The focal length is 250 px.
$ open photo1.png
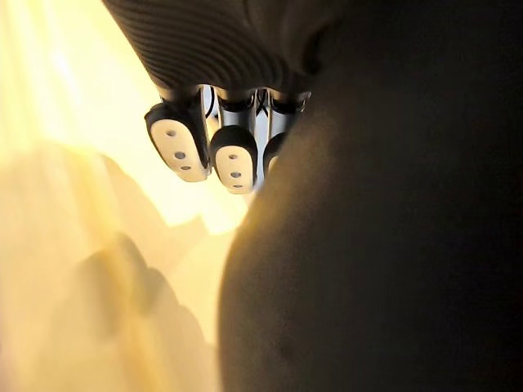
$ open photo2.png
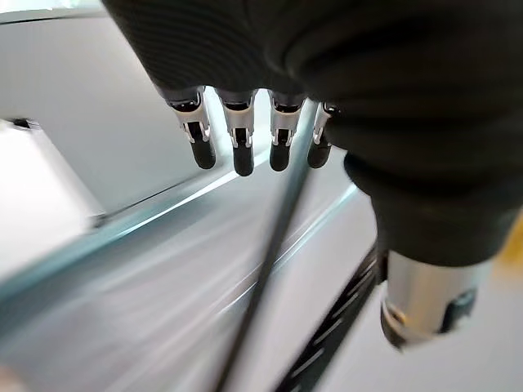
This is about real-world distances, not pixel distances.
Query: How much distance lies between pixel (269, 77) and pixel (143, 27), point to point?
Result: 0.03m.
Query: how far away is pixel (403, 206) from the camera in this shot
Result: 0.05m.
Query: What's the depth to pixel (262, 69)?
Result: 0.07m.
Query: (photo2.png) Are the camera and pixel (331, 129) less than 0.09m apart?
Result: Yes.
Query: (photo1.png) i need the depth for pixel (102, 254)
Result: 0.12m.
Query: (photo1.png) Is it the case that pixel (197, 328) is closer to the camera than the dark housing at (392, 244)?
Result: No.
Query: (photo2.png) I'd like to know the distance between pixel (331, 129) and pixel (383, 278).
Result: 0.05m.
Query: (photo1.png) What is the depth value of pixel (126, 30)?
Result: 0.06m.
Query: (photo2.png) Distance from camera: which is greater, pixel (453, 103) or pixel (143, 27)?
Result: Pixel (143, 27).
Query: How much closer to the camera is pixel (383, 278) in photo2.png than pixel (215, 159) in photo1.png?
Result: 0.03m.
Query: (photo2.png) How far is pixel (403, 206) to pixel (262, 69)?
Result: 0.05m.
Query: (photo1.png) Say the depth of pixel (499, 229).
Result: 0.04m.
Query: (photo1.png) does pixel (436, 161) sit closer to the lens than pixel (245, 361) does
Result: Yes.
